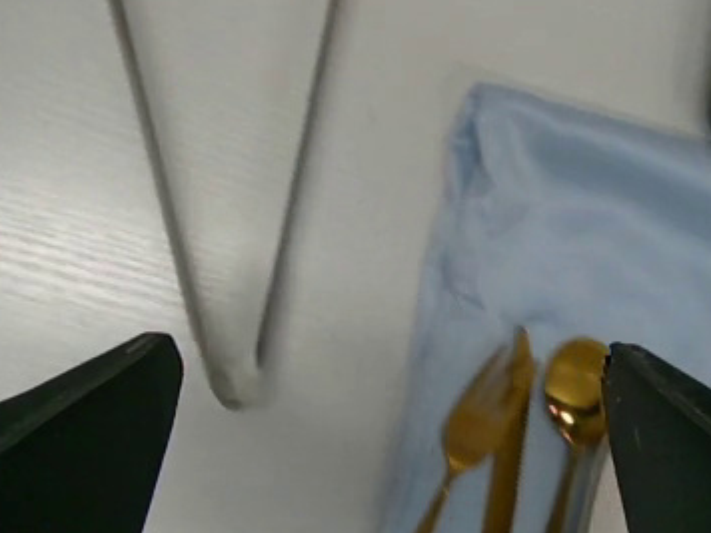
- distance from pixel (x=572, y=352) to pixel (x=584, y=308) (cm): 2.1
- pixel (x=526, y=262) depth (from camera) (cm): 33.9
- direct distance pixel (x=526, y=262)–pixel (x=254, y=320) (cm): 11.9
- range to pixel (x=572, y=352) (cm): 34.3
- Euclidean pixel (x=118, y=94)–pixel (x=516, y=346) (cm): 19.6
